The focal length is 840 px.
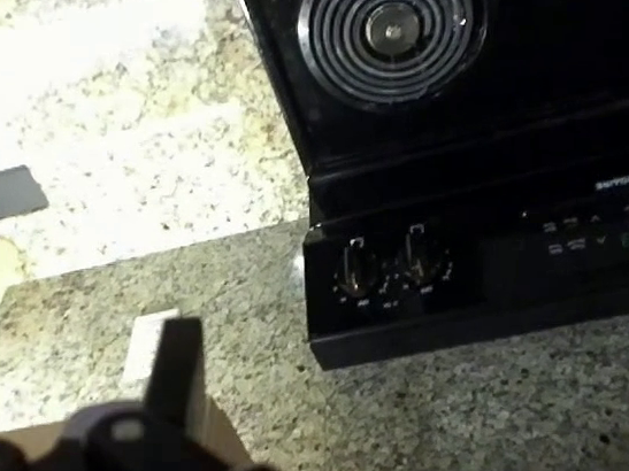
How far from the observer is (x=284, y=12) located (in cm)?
96.9

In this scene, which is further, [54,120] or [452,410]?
[54,120]

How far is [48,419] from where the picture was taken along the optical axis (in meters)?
1.061

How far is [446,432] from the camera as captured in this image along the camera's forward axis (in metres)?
0.898

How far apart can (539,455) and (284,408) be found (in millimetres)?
291

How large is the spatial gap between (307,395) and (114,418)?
0.883 m

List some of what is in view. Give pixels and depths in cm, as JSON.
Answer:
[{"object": "stove", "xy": [524, 121], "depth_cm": 104.6}]

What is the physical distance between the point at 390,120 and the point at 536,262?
0.837ft

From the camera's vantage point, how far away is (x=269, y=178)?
3.879ft

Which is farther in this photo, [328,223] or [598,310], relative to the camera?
[328,223]

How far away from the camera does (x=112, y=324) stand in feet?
3.822

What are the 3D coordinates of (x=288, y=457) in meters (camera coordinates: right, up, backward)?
(-0.030, -0.247, -0.924)

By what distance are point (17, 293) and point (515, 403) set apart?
0.774 m

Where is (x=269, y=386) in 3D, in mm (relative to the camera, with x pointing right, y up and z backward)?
(-55, -182, -1006)

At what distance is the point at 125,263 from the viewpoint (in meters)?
1.261

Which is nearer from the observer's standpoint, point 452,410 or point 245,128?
point 452,410

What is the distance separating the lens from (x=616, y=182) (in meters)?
0.982

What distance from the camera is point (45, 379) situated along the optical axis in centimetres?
111.9
